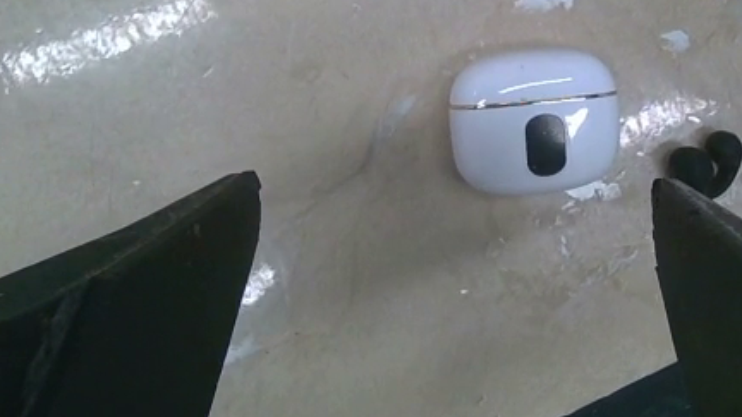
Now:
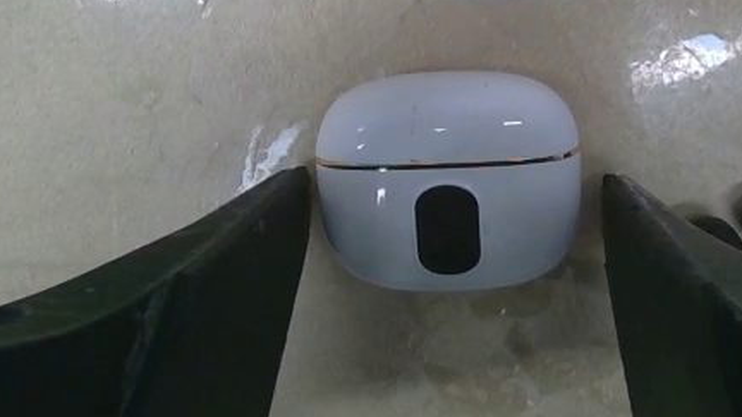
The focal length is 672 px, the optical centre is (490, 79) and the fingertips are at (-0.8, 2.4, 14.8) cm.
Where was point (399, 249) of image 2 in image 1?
[512, 160]
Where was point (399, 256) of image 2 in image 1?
[512, 165]
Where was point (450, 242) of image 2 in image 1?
[549, 152]
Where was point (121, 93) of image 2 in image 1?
[290, 72]
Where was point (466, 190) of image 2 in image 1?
[558, 117]
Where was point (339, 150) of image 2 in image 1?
[467, 97]
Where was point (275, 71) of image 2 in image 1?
[402, 55]
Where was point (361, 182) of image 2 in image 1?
[485, 117]
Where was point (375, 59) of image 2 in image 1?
[469, 47]
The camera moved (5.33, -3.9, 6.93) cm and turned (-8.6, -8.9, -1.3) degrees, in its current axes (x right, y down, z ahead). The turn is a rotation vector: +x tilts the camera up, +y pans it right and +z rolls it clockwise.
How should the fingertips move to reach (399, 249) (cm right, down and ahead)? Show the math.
Match in image 1: (512, 160)
Lens distortion: small
Corrected for the turn = (512, 160) rotated by (8.6, 8.9, 1.3) degrees = (617, 61)
Shift in x = 617 - 399 = 218 px
Pixels from centre = 617 - 490 = 127 px
Depth = (focal length * move right - pixels from centre * move ahead) / shift = (672 * 5.33 - 127 * 6.93) / 218 = (3581.76 - 880.11) / 218 = 2701.65 / 218 = 12.4 cm
Right of the camera = (x - centre x) * depth / focal length = (399 - 490) * 12.4 / 672 = -1.7 cm
Down from the camera = (y - centre y) * depth / focal length = (249 - 79) * 12.4 / 672 = 3.1 cm
Offset = (right, down, depth) - fingertips = (-1.7, 3.1, 12.4) - (-0.8, 2.4, 14.8) = (-0.9, 0.7, -2.4) cm
Between the fingers? maybe
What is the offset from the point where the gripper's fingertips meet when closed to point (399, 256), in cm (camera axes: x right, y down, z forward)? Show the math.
Match in image 1: (512, 165)
Lens distortion: small
Corrected for the turn = (512, 165) rotated by (8.6, 8.9, 1.3) degrees = (617, 66)
Shift in x = 617 - 399 = 218 px
Pixels from centre = 617 - 490 = 127 px
Depth = (focal length * move right - pixels from centre * move ahead) / shift = (672 * 5.33 - 127 * 6.93) / 218 = (3581.76 - 880.11) / 218 = 2701.65 / 218 = 12.4 cm
Right of the camera = (x - centre x) * depth / focal length = (399 - 490) * 12.4 / 672 = -1.7 cm
Down from the camera = (y - centre y) * depth / focal length = (256 - 79) * 12.4 / 672 = 3.3 cm
Offset = (right, down, depth) - fingertips = (-1.7, 3.3, 12.4) - (-0.8, 2.4, 14.8) = (-0.9, 0.9, -2.4) cm
Between the fingers? maybe
